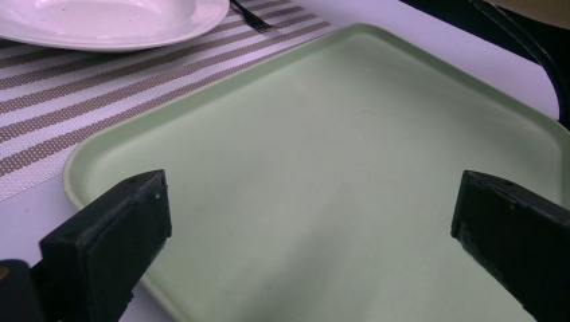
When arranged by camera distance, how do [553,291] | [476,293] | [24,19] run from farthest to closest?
1. [24,19]
2. [476,293]
3. [553,291]

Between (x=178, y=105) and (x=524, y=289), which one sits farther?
(x=178, y=105)

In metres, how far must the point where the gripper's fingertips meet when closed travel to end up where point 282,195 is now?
0.069

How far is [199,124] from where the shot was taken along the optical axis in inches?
7.95

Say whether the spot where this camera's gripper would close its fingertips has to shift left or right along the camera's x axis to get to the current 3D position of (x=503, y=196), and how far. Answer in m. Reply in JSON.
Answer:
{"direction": "right", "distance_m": 0.045}

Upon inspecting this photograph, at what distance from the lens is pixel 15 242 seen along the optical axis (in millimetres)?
131

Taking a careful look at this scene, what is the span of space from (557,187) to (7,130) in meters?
0.411

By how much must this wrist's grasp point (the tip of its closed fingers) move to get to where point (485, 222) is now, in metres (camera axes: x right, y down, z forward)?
(0.044, 0.009, -0.036)

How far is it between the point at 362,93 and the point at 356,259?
0.170m

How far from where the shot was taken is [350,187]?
0.197 m

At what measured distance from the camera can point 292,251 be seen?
15.7cm

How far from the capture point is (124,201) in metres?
0.065

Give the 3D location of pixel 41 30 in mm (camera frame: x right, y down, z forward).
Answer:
(-172, -93, 204)

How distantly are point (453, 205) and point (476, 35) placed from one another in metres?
0.446

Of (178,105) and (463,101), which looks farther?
(463,101)

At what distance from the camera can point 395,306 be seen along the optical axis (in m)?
0.150

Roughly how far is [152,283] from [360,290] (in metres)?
0.101

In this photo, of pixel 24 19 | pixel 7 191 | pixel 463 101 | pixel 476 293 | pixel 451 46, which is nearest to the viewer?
pixel 7 191

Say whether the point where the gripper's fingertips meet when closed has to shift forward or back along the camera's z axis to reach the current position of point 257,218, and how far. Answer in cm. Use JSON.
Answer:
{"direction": "forward", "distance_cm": 5.2}

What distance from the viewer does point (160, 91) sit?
21.7 centimetres

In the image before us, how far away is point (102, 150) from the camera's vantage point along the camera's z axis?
6.51 inches

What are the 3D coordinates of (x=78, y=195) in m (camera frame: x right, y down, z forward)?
(-0.102, 0.017, 0.143)

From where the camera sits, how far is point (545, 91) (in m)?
0.396

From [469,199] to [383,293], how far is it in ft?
0.304

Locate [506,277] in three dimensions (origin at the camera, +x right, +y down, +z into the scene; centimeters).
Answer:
(5.5, 2.9, 7.2)

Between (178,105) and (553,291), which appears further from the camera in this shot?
(178,105)

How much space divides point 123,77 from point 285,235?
0.170 meters
